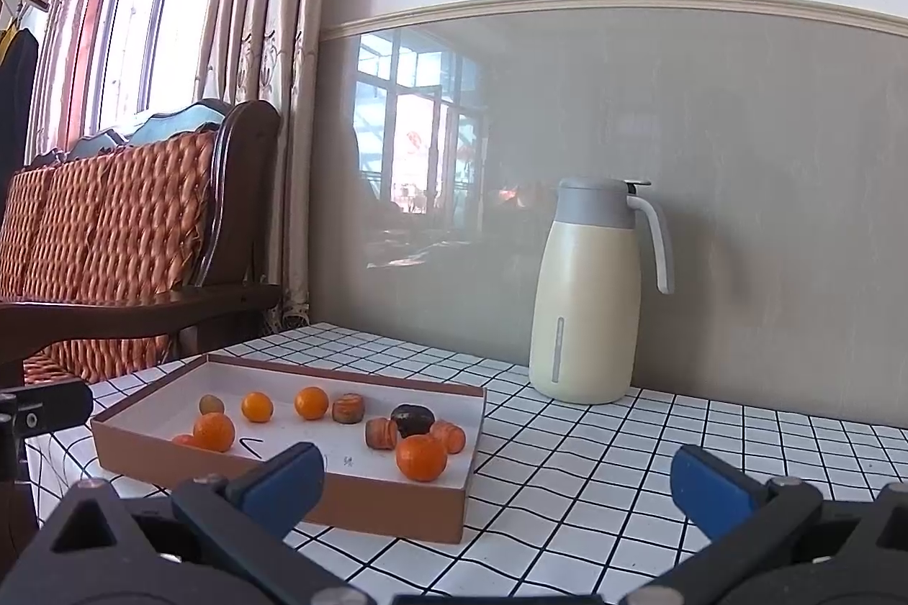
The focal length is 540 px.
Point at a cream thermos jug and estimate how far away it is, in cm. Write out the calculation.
Location: (585, 321)
Endpoints: (589, 404), (619, 180)
Apparent size = √((619 - 589)² + (404 - 180)²) = 226 px
Actual size ≈ 27.4 cm
Depth = focal length · actual size / apparent size = 540 · 27.4 / 226 = 65.5 cm
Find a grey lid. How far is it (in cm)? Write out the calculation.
Location: (590, 201)
Endpoints: (558, 198), (627, 204)
Apparent size = √((627 - 558)² + (204 - 198)²) = 69 px
Actual size ≈ 8.5 cm
Depth = focal length · actual size / apparent size = 540 · 8.5 / 69 = 66.5 cm
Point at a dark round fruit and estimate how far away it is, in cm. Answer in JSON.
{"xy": [413, 419], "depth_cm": 51.2}
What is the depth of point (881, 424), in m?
0.623
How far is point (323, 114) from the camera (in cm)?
94.0
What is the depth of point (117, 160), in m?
1.014
